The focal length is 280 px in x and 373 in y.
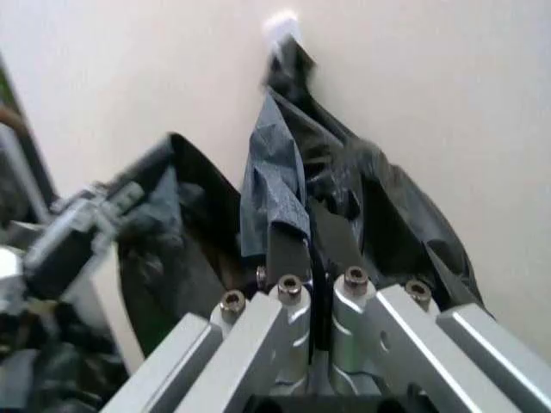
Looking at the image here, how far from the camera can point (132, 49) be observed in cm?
49.1

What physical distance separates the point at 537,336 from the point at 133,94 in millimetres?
713

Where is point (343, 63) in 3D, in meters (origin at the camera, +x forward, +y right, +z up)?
(0.392, 0.100, 0.154)

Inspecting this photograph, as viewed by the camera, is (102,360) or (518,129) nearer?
(518,129)

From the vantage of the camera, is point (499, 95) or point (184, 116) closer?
point (499, 95)

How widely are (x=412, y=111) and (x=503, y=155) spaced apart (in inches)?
4.69

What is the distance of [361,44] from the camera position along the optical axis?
0.38 m

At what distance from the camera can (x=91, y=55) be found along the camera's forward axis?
52.1 cm

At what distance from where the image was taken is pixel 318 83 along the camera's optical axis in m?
0.41

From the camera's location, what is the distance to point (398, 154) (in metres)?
0.40

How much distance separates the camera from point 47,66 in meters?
0.56

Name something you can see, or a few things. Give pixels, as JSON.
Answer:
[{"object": "bag", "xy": [275, 190]}]

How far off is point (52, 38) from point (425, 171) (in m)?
0.69

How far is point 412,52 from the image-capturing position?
36.2 centimetres

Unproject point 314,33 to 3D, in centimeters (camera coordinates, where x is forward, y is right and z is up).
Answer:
(39.4, 6.0, 18.7)

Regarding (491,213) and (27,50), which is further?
(27,50)

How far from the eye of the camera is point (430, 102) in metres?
0.37

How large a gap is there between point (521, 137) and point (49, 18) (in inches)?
30.79
